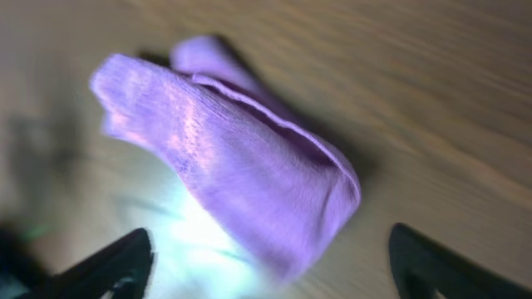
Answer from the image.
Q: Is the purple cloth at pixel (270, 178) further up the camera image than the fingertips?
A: Yes
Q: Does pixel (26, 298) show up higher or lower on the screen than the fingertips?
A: Lower
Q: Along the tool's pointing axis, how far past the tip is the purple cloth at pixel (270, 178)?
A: 147mm
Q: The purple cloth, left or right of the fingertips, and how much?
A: Right by 6mm
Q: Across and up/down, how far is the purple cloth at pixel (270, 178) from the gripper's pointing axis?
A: Right by 6mm and down by 60mm
